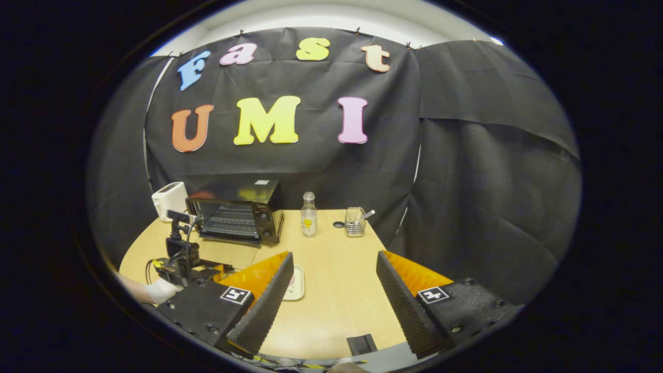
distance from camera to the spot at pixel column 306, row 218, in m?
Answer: Around 0.590 m
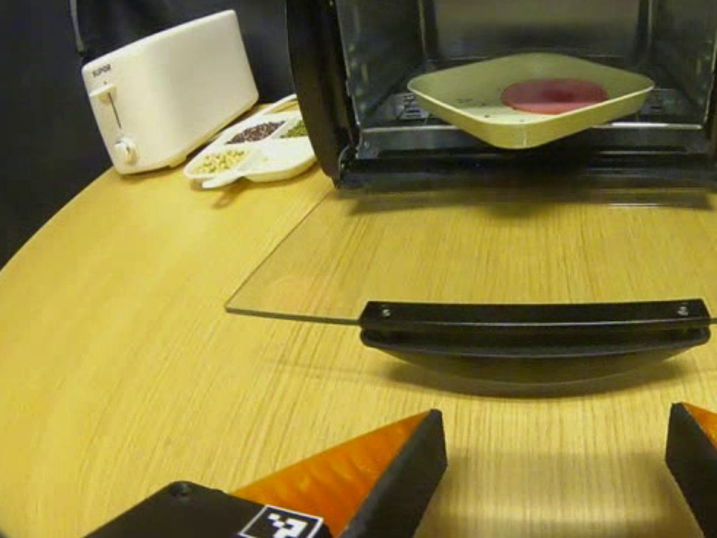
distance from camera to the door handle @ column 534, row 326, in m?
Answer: Around 0.154 m
